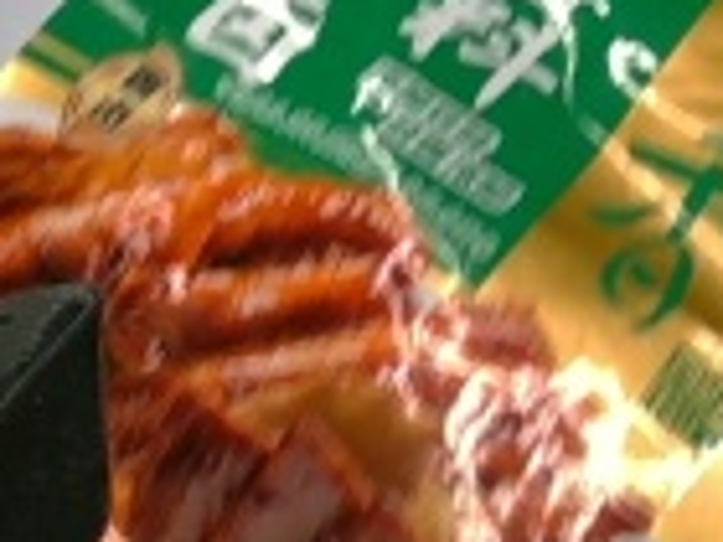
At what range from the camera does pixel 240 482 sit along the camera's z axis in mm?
165

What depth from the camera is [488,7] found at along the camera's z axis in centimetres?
21.3

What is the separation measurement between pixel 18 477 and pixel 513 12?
15.9cm

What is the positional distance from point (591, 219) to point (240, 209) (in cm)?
5.9

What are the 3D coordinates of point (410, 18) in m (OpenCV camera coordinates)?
(0.009, -0.048, 0.212)

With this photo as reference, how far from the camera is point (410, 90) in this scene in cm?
20.2

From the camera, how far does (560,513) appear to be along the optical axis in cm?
16.2

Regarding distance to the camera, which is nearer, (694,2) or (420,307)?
(420,307)

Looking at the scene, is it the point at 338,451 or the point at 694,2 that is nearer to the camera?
the point at 338,451

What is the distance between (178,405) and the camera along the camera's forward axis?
17.2 cm

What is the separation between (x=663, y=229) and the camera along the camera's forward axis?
0.185 meters

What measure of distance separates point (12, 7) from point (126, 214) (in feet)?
0.240

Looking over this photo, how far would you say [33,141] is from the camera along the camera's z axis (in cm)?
20.6

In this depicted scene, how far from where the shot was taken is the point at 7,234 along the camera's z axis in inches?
7.62

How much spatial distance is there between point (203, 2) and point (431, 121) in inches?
2.12

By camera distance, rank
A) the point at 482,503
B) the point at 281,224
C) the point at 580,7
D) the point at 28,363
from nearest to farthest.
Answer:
the point at 28,363 → the point at 482,503 → the point at 281,224 → the point at 580,7

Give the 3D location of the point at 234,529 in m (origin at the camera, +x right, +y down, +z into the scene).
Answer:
(-0.018, 0.037, 0.162)

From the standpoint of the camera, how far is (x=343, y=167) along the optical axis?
194 millimetres

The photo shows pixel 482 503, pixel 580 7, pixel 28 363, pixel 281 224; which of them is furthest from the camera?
pixel 580 7

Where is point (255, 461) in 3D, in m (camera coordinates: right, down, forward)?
(-0.015, 0.028, 0.166)

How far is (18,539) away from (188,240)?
115mm

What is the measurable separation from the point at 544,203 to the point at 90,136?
8.2cm
